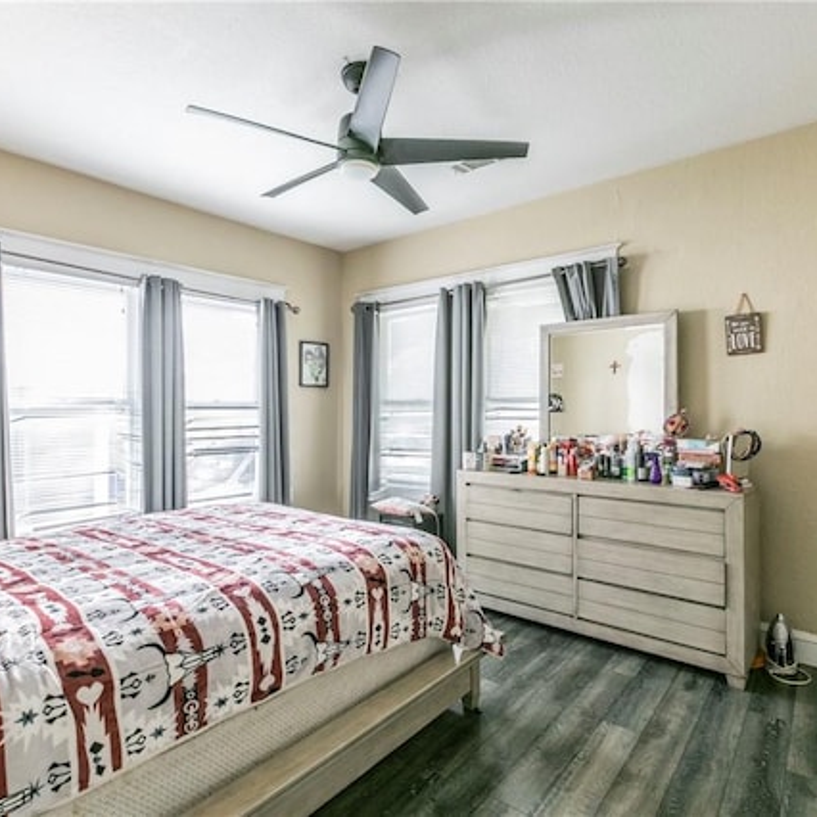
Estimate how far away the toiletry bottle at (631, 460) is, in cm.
286.9
